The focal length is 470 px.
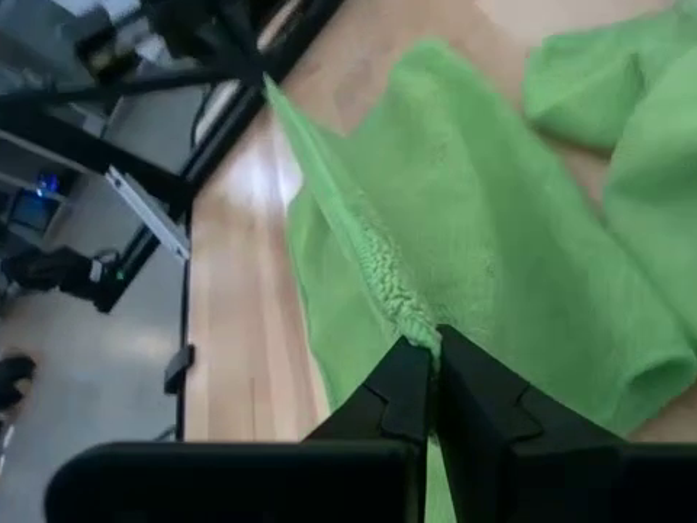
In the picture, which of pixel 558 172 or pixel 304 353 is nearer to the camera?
pixel 558 172

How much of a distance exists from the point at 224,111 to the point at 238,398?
40.6 centimetres

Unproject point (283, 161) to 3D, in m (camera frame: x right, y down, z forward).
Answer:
(-0.066, -0.102, 0.490)

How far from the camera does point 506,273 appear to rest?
0.718 feet

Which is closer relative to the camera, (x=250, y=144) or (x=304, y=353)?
(x=304, y=353)

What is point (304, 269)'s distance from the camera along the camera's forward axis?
0.369 m

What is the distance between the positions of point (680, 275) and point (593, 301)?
3.4 centimetres

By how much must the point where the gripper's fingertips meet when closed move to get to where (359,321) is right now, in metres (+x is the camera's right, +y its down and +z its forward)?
(-0.011, 0.020, 0.196)

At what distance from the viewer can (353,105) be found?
42.1cm

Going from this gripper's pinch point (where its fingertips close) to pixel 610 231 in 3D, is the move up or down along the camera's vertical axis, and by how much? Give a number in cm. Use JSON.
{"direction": "up", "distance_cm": 3.1}

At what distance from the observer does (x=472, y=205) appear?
0.809ft

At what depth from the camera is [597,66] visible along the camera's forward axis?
0.219 m

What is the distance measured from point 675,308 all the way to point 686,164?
1.92 inches

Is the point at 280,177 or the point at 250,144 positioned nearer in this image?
the point at 280,177

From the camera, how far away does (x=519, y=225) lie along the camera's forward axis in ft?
0.735

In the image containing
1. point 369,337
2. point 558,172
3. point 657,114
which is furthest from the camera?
point 369,337

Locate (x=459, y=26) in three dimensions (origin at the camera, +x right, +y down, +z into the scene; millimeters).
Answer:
(82, -173, 341)

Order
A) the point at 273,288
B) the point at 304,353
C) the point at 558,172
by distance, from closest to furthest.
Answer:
the point at 558,172 → the point at 304,353 → the point at 273,288

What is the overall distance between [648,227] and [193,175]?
1.965 ft

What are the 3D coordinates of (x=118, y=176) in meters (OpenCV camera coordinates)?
(-0.288, -0.107, 0.609)

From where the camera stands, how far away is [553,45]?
0.828 ft

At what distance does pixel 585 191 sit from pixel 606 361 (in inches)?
3.41

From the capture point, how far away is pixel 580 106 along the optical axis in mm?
214

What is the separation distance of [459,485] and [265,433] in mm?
291

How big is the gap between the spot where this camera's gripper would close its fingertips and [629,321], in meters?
0.098

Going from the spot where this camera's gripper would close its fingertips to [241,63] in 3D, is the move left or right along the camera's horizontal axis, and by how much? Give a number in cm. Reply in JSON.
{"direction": "left", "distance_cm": 9.4}

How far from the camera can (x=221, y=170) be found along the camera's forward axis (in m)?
0.635
